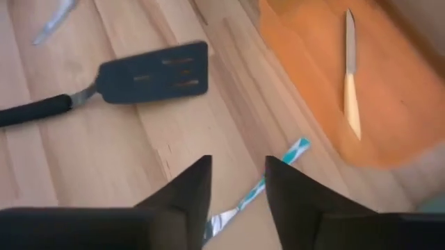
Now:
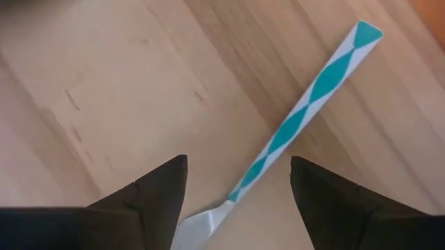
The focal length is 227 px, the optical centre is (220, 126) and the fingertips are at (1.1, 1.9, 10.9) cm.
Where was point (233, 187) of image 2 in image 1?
[240, 201]
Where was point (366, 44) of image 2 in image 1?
[303, 146]
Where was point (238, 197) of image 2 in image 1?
[242, 206]
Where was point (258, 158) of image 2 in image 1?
[254, 188]
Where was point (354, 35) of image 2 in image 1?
[299, 142]
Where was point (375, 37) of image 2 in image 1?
[306, 143]
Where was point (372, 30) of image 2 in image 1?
[306, 141]
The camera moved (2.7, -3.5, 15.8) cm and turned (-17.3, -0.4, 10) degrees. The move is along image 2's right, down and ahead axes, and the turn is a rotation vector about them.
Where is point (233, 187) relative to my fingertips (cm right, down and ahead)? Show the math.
Same point in image 1: (240, 201)
Lens distortion: small
Without the rotation = (240, 201) rotated by (17.3, 0.4, -10) degrees = (247, 126)
Shift in y = 126 - 187 = -61 px
Pixels from centre = 126 - 126 = 0 px
Depth = (focal length * move down - pixels from centre * move ahead) / shift = (227 * (-3.5) - 0 * 15.8) / (-61) = (-794.5 - 0) / (-61) = -794.5 / (-61) = 13.0 cm
Right of the camera = (x - centre x) * depth / focal length = (233 - 220) * 13.0 / 227 = 0.7 cm
Down from the camera = (y - centre y) * depth / focal length = (187 - 126) * 13.0 / 227 = 3.5 cm
From the fingertips = (right, down, depth) - fingertips = (0.7, 3.5, 13.0) - (1.1, 1.9, 10.9) = (-0.4, 1.6, 2.1) cm
Between the fingers? no
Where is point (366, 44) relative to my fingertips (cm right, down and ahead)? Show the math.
Same point in image 1: (303, 146)
Lens distortion: small
Without the rotation = (303, 146) rotated by (17.3, 0.4, -10) degrees = (303, 61)
Shift in x = 303 - 366 = -63 px
Pixels from centre = 303 - 220 = 83 px
Depth = (focal length * move right - pixels from centre * move ahead) / shift = (227 * 2.7 - 83 * 15.8) / (-63) = (612.9 - 1311.4) / (-63) = -698.5 / (-63) = 11.1 cm
Right of the camera ~ 7.3 cm
Down from the camera ~ -4.1 cm
From the fingertips = (right, down, depth) - fingertips = (7.3, -4.1, 11.1) - (1.1, 1.9, 10.9) = (6.2, -6.0, 0.2) cm
Between the fingers? no
